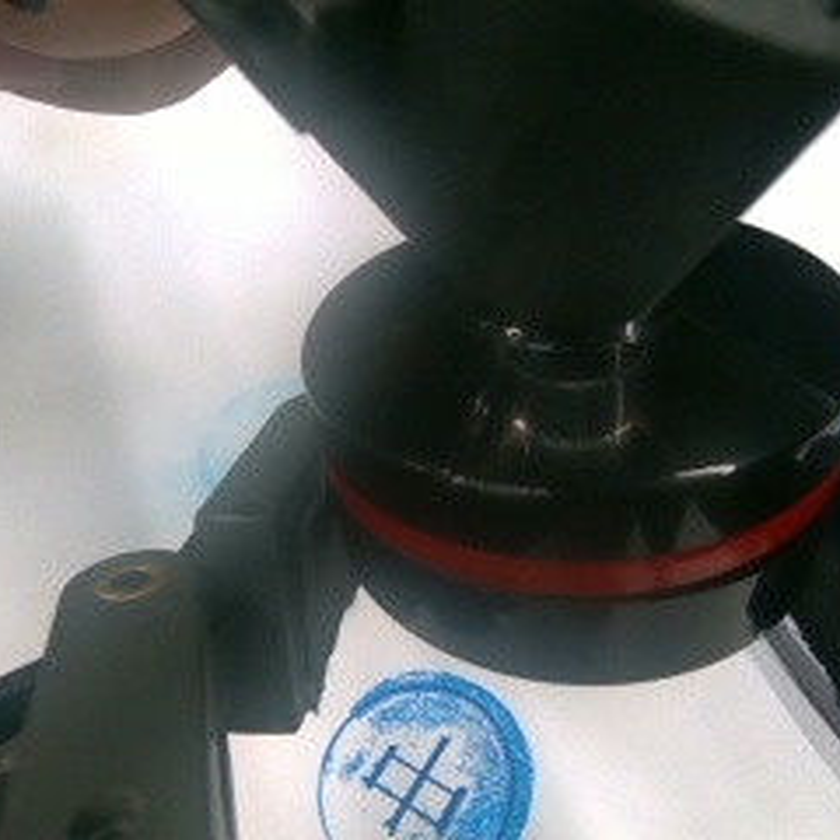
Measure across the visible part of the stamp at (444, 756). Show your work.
Physical size ≈ 4.2 cm
Opposite edges: (323, 756), (530, 756)
Size in the image = 530 − 323 = 207 px
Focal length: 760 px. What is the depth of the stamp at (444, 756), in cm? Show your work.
Depth = focal length × physical size / size in the image = 760 × 4.2 / 207 = 15.4 cm
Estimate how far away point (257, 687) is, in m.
0.073
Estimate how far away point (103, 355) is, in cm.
23.1
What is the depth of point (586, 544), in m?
0.067
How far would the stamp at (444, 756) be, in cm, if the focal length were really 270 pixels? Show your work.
Depth = focal length × physical size / size in the image = 270 × 4.2 / 207 = 5.5 cm
